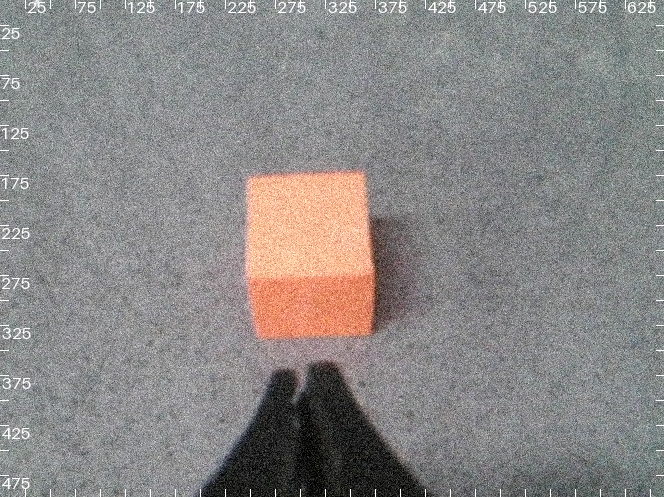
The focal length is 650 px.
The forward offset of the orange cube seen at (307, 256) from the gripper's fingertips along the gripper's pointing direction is 17.8 cm.
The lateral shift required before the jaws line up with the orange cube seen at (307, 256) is 0.2 cm to the left.
